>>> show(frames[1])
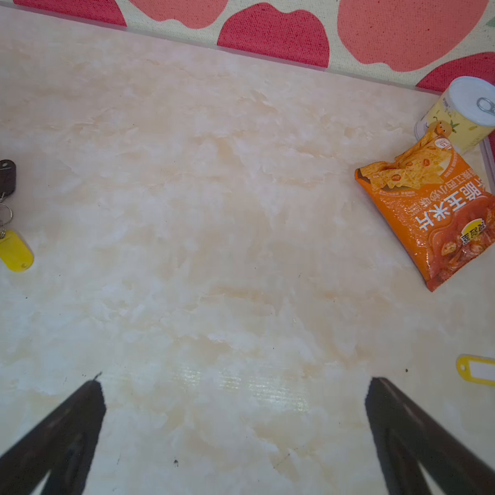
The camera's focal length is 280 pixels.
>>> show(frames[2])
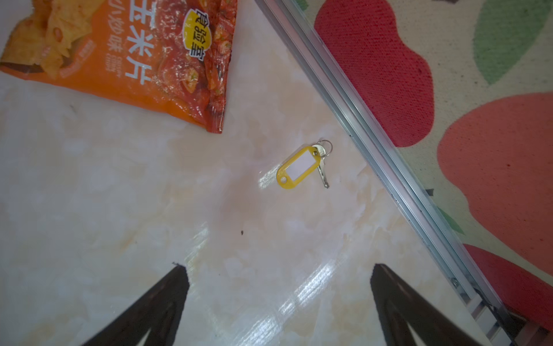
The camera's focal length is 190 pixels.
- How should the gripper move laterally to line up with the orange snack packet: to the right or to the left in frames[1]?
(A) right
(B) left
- (A) right
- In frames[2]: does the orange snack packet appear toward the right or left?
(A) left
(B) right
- (A) left
